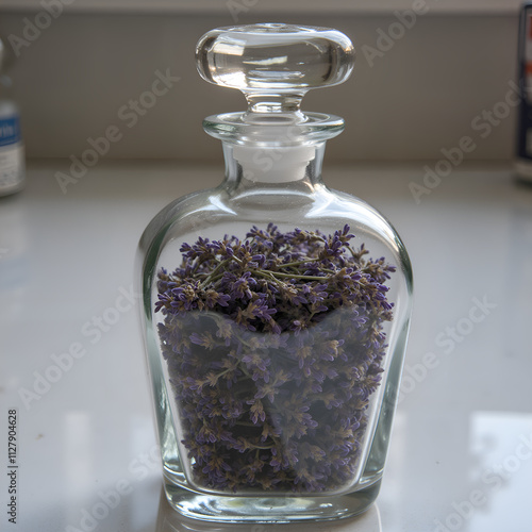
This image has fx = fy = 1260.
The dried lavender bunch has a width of 8 centimeters.
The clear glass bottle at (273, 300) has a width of 8 centimeters.
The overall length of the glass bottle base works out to 6 centimeters.
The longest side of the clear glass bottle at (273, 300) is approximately 15 centimeters.
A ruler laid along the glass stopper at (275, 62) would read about 5 centimeters.
